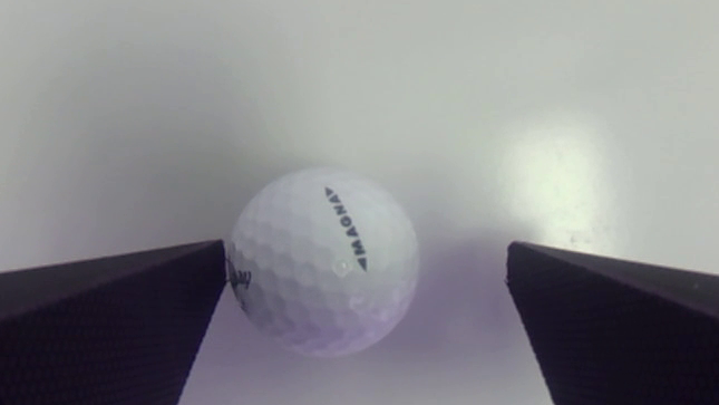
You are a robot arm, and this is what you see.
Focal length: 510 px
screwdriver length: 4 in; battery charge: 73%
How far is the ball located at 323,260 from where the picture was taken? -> About 102 millimeters from the camera.
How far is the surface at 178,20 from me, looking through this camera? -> 140 millimeters, roughly.
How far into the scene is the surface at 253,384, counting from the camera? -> It's 142 millimeters away.
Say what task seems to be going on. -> The gripper seems to be picking up or putting down a golf ball.
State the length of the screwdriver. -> The screwdriver is 4 in long.
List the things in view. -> A white golf ball and two dark gripper fingers are in view, over a pale, plain surface.
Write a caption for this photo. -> A golf ball marked "MAGNA" sits between the dark fingers of a gripper.
